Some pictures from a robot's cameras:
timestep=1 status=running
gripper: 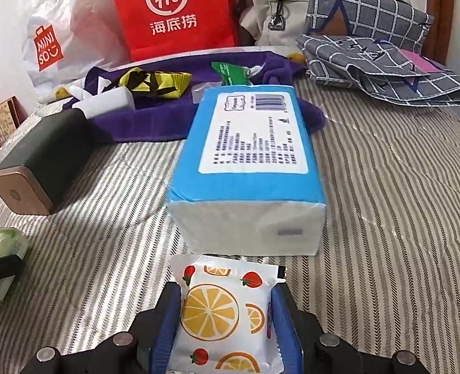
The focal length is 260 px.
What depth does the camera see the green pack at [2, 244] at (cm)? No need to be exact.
about 18cm
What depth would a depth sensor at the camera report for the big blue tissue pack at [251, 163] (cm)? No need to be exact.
about 16cm
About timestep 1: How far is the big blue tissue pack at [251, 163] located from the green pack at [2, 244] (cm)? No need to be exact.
about 24cm
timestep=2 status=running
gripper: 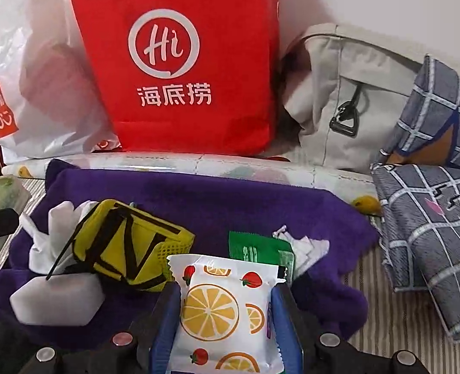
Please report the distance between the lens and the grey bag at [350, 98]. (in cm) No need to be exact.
about 26cm
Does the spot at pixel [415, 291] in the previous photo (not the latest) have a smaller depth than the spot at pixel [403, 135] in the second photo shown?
yes
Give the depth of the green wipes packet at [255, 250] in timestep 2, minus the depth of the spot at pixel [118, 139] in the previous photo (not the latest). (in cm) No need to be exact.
-10cm
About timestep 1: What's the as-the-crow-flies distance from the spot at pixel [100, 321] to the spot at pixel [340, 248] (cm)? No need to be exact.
about 18cm
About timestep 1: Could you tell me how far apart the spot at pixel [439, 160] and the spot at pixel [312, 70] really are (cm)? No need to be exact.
about 22cm
